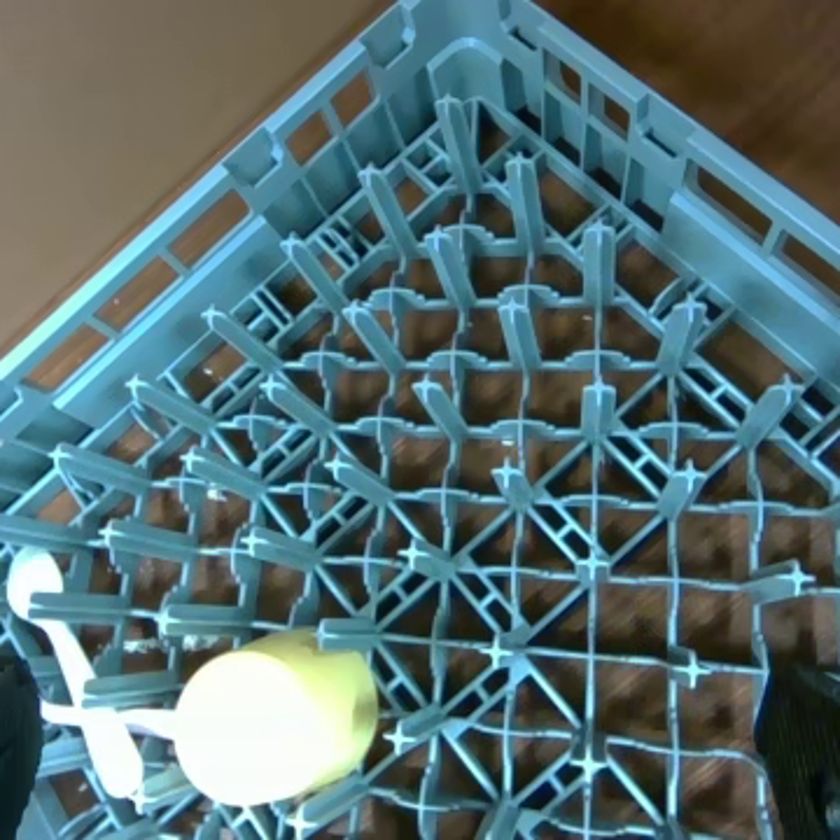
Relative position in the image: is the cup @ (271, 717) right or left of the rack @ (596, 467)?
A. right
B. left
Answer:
B
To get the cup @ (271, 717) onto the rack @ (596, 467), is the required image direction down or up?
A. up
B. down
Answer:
A
